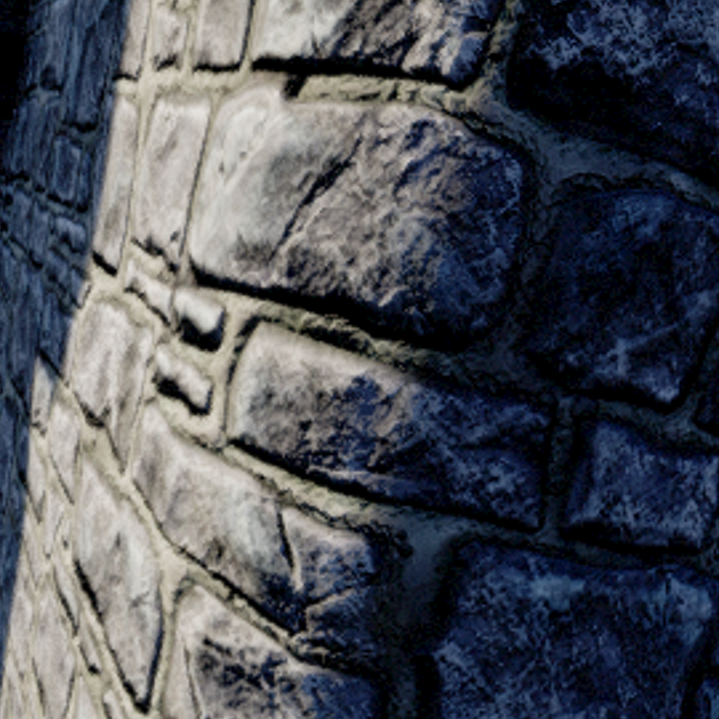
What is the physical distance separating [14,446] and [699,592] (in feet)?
10.4

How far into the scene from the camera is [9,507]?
3997 mm

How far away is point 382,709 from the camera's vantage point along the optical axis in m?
1.75

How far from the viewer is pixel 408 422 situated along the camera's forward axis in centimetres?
164

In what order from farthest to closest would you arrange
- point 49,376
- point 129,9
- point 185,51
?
point 49,376 → point 129,9 → point 185,51

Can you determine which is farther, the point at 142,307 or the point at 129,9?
the point at 129,9

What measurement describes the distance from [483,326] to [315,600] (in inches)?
25.3

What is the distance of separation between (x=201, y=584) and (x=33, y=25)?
3.93m

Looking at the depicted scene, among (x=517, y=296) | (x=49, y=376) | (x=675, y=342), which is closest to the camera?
(x=517, y=296)

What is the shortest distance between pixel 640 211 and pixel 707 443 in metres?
0.58

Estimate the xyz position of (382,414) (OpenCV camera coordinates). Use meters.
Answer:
(0.05, 0.11, 1.63)

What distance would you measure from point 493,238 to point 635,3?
465 mm

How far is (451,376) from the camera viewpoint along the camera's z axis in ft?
5.34

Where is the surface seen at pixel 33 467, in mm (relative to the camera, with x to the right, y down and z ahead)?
(-1329, 463, 3565)

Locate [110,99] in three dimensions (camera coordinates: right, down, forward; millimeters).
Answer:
(-815, -839, 2994)

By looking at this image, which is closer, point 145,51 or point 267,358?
point 267,358

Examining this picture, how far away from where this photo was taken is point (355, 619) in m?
1.70

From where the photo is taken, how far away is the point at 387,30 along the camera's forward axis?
5.27 feet

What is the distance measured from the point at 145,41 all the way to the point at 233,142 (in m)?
0.97

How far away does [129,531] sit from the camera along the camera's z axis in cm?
226

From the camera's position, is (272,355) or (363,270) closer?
(363,270)

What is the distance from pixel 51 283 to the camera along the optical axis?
361cm

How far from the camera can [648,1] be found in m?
1.53
